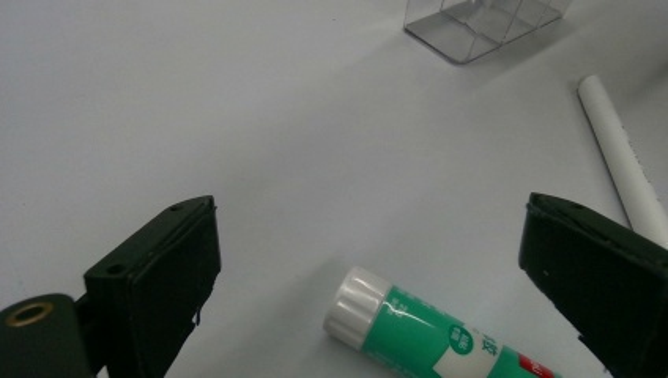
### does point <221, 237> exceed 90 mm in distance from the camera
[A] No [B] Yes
B

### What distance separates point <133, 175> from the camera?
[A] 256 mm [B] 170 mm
B

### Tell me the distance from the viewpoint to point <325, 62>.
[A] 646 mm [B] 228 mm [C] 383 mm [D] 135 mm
B

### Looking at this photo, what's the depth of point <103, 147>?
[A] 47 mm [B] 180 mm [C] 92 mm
B

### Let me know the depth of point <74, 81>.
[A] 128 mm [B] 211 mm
B

